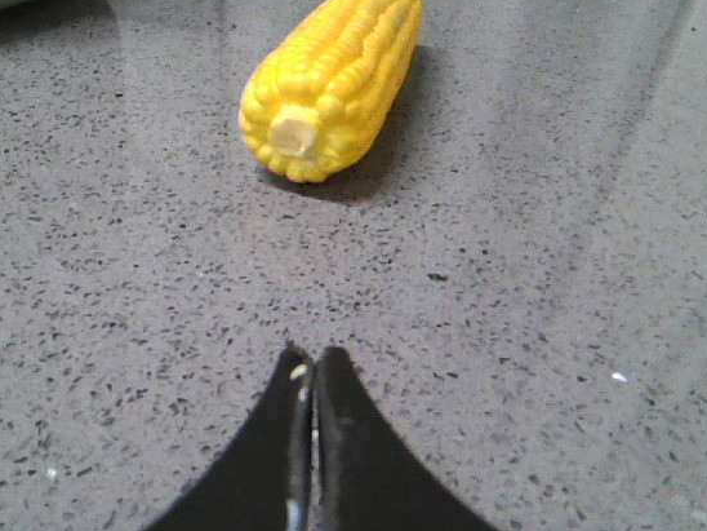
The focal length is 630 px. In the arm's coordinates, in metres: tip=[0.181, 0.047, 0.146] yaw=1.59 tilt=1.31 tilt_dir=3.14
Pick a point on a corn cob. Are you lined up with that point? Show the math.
Corn cob: pixel (333, 71)
Going straight down, the gripper lands at: (306, 501)
Offset right in the picture: about 0.007 m
Offset up in the picture: about 0.119 m
Picture right, in the arm's axes = (cos(yaw), sin(yaw)) = (cos(1.59), sin(1.59)) = (-0.019, 1.000)
Picture up, in the arm's axes = (-sin(yaw), cos(yaw)) = (-1.000, -0.019)
Move = offset right * picture right + offset up * picture up = 0.007 * (-0.019, 1.000) + 0.119 * (-1.000, -0.019) = (-0.119, 0.005) m
New position = tip + move = (0.181, 0.047) + (-0.119, 0.005) = (0.062, 0.052) m
Length of the move = sqrt((-0.119)^2 + 0.005^2) = 0.119 m
Lined up (within 0.02 m)? 0.119 >= 0.02, so no
